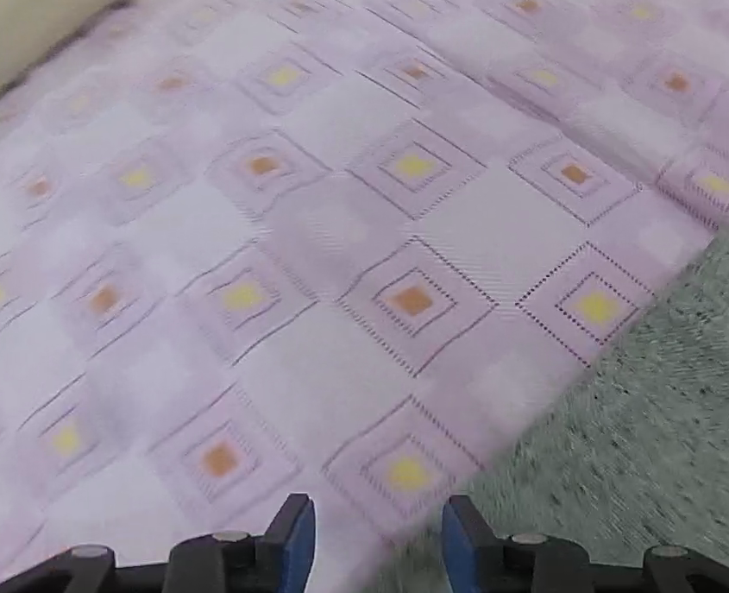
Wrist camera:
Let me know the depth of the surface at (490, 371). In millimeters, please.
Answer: 197 mm
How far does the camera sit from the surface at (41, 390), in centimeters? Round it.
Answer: 22 cm
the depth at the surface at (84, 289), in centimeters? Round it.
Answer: 24 cm
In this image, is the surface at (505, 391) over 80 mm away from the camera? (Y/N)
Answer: Y
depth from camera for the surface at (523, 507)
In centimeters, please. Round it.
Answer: 17 cm
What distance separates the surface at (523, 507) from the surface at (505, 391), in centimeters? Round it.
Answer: 4 cm
